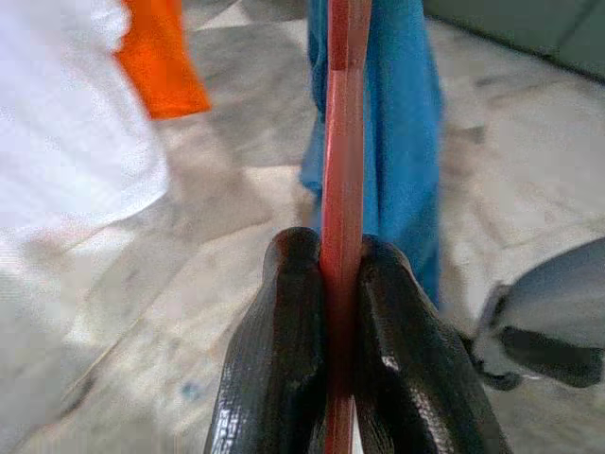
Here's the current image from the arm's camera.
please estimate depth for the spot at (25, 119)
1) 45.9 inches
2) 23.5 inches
2
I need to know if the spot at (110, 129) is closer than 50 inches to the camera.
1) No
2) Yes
2
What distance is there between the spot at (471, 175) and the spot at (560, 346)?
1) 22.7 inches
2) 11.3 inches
1
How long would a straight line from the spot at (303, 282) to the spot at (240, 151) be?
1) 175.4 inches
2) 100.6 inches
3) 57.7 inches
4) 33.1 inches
4
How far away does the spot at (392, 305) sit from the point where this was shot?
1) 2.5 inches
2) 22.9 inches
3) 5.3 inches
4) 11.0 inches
1
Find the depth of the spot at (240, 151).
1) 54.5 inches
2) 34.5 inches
2
